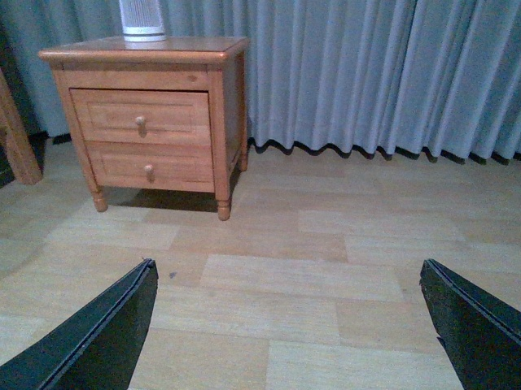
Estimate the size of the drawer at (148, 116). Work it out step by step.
Physical size ≈ 35.4 cm
Opposite edges: (77, 115), (208, 118)
Apparent size = sqrt((208 - 77)^2 + (118 - 115)^2) = 131 px
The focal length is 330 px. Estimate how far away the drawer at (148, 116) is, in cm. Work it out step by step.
Depth = focal length * physical size / apparent size = 330 * 35.4 / 131 = 89.2 cm
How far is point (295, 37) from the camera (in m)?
1.031
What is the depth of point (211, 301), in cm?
75.3
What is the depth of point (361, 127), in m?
1.216
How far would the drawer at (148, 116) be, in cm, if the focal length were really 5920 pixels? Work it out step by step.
Depth = focal length * physical size / apparent size = 5920 * 35.4 / 131 = 1599.8 cm
